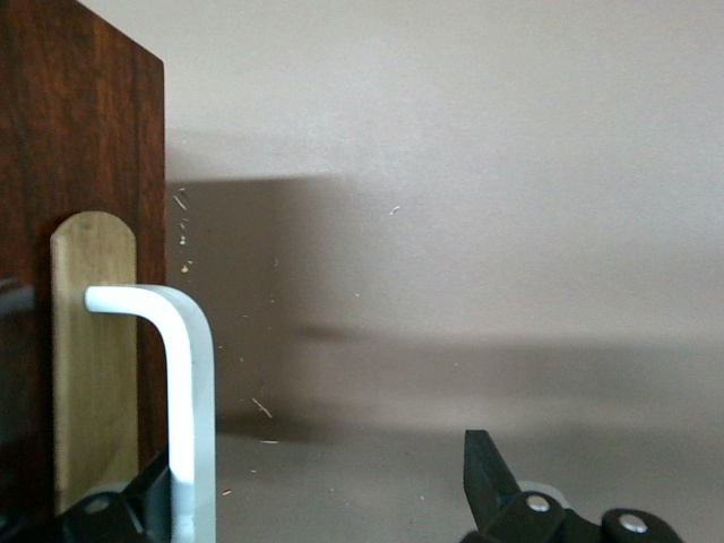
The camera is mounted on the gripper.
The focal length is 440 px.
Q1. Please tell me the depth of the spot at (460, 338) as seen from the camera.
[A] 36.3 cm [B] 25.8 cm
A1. B

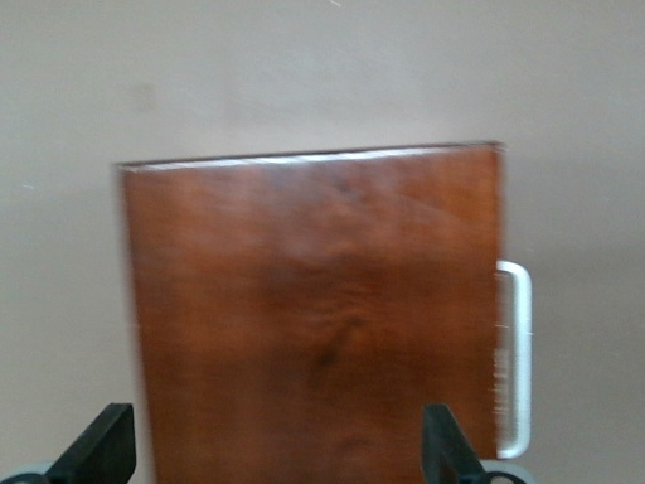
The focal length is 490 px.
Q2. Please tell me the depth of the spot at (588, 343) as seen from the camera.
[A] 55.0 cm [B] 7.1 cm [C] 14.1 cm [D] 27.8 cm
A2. A

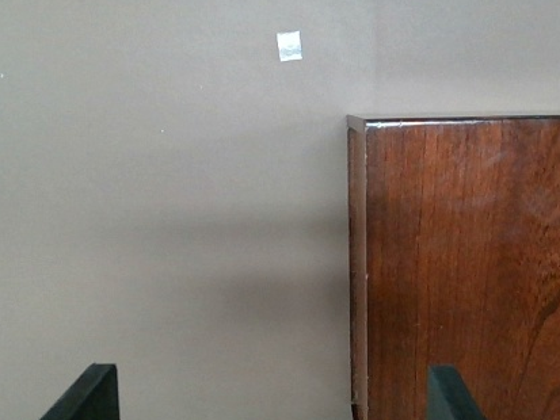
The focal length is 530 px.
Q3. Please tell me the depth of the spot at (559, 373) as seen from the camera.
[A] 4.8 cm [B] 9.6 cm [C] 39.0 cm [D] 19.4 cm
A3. C

